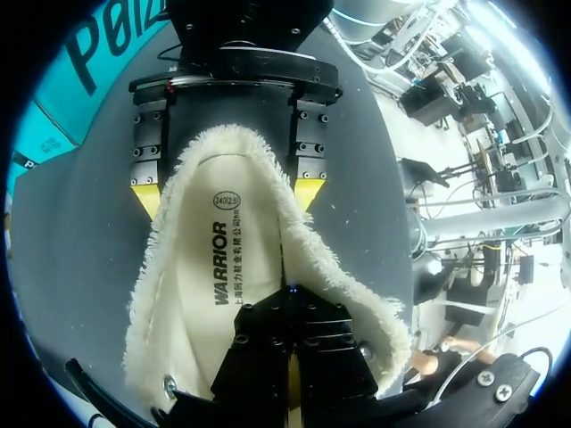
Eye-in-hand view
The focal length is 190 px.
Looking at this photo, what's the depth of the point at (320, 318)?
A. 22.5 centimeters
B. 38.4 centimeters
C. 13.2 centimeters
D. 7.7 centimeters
D.
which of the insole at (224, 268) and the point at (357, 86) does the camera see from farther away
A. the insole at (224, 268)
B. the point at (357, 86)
B.
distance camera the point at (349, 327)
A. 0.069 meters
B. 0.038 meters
A.
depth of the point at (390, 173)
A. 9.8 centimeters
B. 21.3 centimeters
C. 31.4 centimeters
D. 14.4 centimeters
B.
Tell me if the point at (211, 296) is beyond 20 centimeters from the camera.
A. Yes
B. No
B.
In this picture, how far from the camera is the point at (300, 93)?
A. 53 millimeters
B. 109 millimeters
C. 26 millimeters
B.
